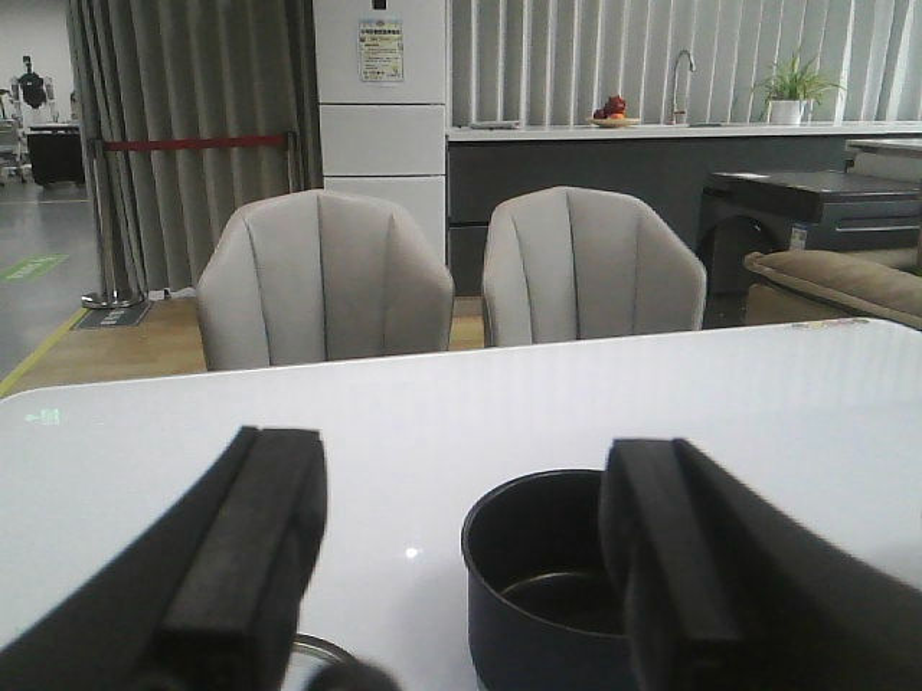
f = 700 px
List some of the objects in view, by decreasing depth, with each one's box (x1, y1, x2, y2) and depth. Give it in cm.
white refrigerator: [314, 0, 448, 259], 298.2 cm
brown cushion: [745, 250, 922, 328], 157.4 cm
beige upholstered chair: [483, 187, 706, 346], 146.3 cm
beige upholstered chair: [197, 190, 454, 370], 139.5 cm

